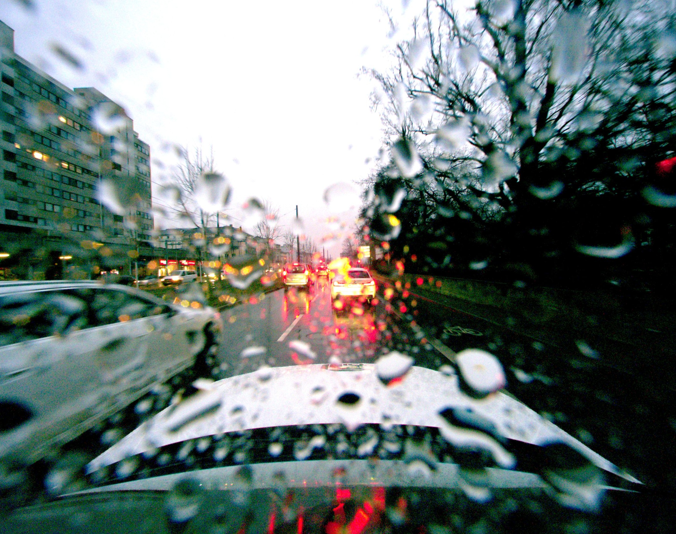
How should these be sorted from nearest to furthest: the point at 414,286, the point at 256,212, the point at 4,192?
the point at 414,286 < the point at 256,212 < the point at 4,192

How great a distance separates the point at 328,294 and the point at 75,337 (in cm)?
809

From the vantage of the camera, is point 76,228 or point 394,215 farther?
point 76,228

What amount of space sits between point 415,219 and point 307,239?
2191 cm

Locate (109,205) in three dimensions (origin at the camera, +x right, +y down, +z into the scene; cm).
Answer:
(-4780, -1288, 5501)

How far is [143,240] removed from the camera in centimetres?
2226

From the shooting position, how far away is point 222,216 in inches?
443

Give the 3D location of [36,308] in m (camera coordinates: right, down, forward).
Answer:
(-2.20, 0.29, 1.92)

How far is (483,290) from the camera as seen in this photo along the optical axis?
8.58 m

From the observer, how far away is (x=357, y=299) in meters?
10.0

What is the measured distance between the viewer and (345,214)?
172 ft

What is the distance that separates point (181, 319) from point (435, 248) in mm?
14276

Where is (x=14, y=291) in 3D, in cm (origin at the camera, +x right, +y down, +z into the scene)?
(-235, 18, 191)

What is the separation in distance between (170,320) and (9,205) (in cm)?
5694

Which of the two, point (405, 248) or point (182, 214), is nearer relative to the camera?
point (182, 214)

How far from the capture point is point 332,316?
10010 mm

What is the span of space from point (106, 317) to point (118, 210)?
7027 centimetres

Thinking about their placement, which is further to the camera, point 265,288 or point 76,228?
point 76,228

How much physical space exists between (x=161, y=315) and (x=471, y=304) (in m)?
9.08

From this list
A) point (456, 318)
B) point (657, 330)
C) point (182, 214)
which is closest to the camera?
point (657, 330)

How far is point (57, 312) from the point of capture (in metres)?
2.13

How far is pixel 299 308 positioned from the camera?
17474mm

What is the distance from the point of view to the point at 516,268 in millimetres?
9395
